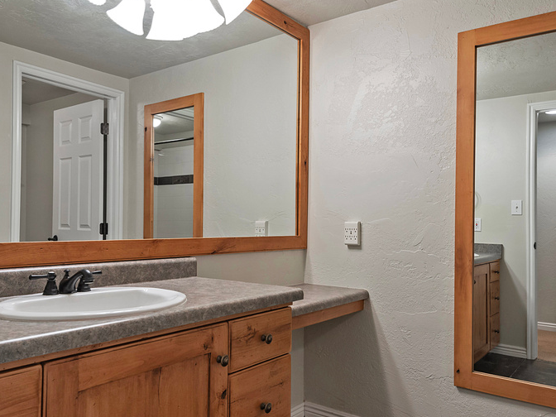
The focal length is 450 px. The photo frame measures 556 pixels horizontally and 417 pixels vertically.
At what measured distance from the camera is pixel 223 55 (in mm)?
2198

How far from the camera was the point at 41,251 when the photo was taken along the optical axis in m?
1.48

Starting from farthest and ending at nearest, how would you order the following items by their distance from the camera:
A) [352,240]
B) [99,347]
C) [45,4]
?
[352,240] > [45,4] > [99,347]

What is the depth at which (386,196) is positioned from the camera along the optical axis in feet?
7.57

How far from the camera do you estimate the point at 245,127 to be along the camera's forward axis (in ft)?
7.60

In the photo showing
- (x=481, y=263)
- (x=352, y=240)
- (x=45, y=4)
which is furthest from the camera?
(x=352, y=240)

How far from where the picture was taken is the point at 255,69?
2.37m

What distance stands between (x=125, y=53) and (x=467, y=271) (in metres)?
1.71

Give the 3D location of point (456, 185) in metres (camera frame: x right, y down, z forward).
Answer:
(0.82, -0.10, 2.08)

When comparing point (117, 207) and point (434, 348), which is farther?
point (434, 348)

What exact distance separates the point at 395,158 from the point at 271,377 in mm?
1295

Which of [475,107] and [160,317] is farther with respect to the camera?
[475,107]

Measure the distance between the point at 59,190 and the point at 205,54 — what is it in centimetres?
94

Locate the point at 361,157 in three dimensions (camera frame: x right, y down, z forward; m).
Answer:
(0.44, -0.26, 2.40)

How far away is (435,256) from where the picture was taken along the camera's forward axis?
214 cm

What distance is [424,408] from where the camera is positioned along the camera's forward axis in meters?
2.12

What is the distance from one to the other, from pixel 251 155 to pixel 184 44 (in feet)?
2.03

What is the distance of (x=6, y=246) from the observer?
1.40 metres

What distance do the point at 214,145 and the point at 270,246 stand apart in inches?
23.3

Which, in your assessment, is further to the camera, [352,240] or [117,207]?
[352,240]

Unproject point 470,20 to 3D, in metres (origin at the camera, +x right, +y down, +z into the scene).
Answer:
(0.87, -0.85, 2.10)

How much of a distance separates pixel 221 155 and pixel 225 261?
51 cm

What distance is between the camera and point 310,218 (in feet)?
8.52
